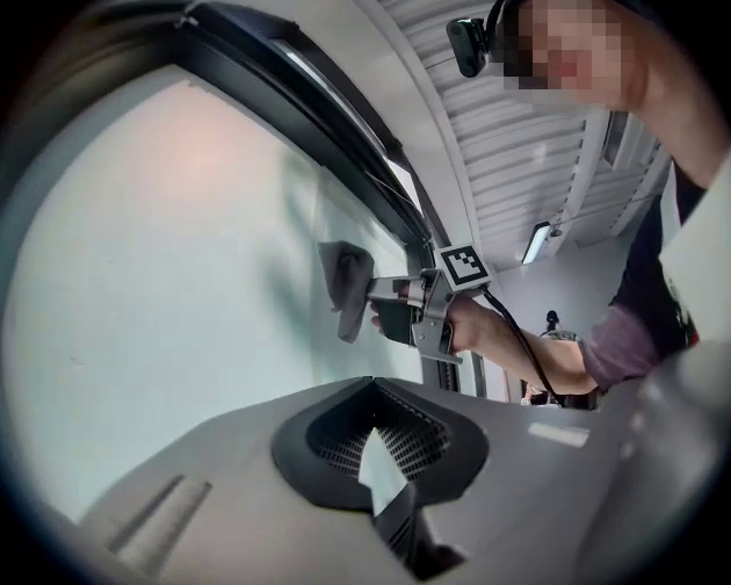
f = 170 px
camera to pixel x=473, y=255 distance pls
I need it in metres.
That's 0.221 m.
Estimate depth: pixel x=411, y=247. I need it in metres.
Somewhere near 0.636 m.
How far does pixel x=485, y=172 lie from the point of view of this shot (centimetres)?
About 133.6 cm from the camera.
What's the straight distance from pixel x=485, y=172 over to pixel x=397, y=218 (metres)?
Roughly 1.694 m in a straight line.
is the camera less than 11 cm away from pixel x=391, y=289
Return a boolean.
False
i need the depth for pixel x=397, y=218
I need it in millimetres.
It's 508 mm away.
